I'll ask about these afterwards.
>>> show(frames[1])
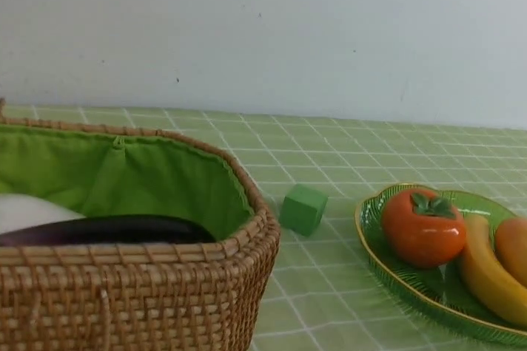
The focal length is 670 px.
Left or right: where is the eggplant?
left
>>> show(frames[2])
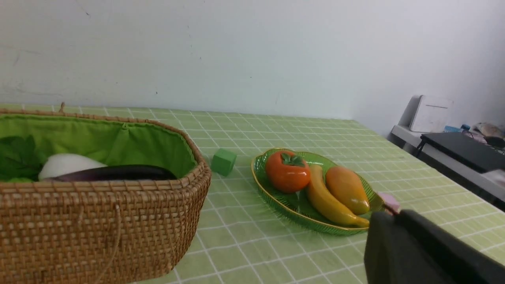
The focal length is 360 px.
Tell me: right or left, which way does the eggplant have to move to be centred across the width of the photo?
right
